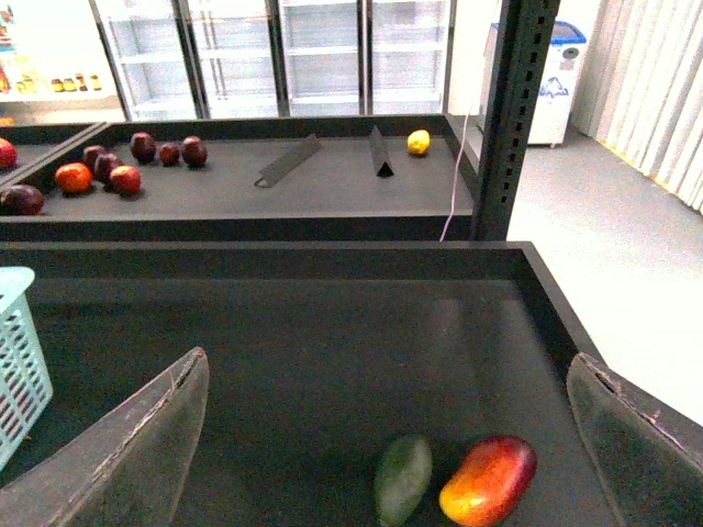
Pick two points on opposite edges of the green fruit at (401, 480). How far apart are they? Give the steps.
True size ~ 5.7 cm
Edge pixels: (375, 480), (430, 480)
Size in the image = 430 - 375 = 55 px
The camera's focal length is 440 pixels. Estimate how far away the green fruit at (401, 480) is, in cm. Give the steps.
Depth = focal length * true size / size in the image = 440 * 5.7 / 55 = 45.6 cm
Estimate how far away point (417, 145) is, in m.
1.304
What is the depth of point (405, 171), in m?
1.212
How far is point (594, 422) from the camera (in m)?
0.089
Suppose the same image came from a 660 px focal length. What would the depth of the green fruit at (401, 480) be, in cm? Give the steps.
Depth = focal length * true size / size in the image = 660 * 5.7 / 55 = 68.4 cm
